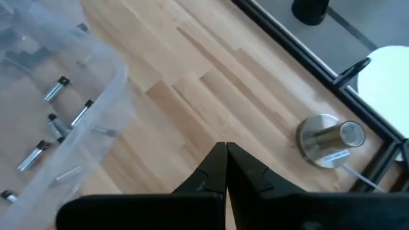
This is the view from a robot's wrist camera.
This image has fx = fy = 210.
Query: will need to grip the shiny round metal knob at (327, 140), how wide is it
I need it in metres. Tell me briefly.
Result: The true width of the shiny round metal knob at (327, 140) is 0.097 metres.
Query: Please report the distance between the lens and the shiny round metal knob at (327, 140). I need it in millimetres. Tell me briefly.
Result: The shiny round metal knob at (327, 140) lies at roughly 339 millimetres from the camera.
